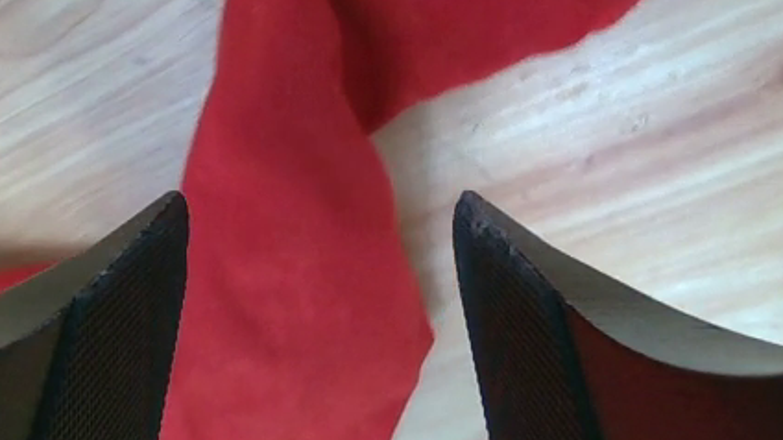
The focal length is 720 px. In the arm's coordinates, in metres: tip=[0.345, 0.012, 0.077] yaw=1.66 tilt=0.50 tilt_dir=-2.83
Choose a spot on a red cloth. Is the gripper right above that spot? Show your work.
Red cloth: pixel (361, 13)
Spot straight below the gripper: (340, 147)
Gap right in the picture ~ 0.004 m
Gap up in the picture ~ 0.035 m
Picture right, in the arm's axes = (cos(yaw), sin(yaw)) = (cos(1.66), sin(1.66)) = (-0.089, 0.996)
Picture up, in the arm's axes = (-sin(yaw), cos(yaw)) = (-0.996, -0.089)
Move = gap right * picture right + gap up * picture up = 0.004 * (-0.089, 0.996) + 0.035 * (-0.996, -0.089) = (-0.035, 0.001) m
Goal = tip + move = (0.345, 0.012) + (-0.035, 0.001) = (0.310, 0.013) m
Length of the move = sqrt((-0.035)**2 + 0.001**2) = 0.035 m
Lined up (within 0.02 m)? 0.035 >= 0.02, so no
